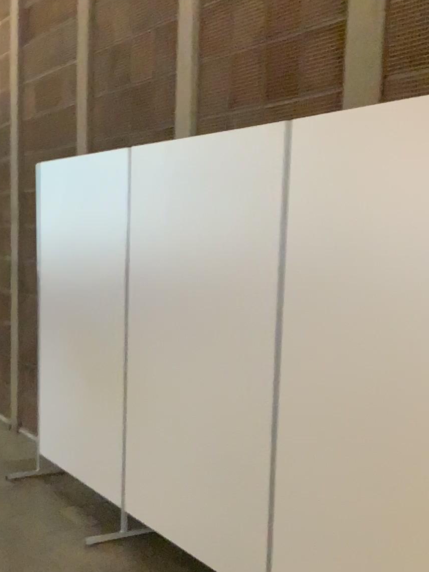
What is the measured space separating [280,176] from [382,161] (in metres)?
0.51

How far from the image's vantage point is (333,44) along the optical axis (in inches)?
120

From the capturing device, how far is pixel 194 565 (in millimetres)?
3561

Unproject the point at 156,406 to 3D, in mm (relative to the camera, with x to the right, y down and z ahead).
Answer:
(-269, 558, 3702)

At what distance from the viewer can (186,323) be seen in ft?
11.3

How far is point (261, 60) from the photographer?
343 centimetres

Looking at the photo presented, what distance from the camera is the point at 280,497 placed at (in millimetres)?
2907

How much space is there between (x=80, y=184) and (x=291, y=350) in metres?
2.04

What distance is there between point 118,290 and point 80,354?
2.06ft

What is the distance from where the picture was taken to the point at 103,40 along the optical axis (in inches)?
186

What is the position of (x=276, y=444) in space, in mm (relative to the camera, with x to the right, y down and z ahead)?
(230, 581, 2927)

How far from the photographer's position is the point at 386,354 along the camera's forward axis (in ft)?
8.06

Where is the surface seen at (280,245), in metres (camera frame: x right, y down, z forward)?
(0.24, -0.15, 2.90)

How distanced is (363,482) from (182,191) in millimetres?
1525

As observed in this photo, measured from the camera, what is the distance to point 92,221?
14.1 feet

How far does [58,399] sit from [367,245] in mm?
2810

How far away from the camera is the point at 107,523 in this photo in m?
4.08

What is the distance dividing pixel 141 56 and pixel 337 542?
2832mm
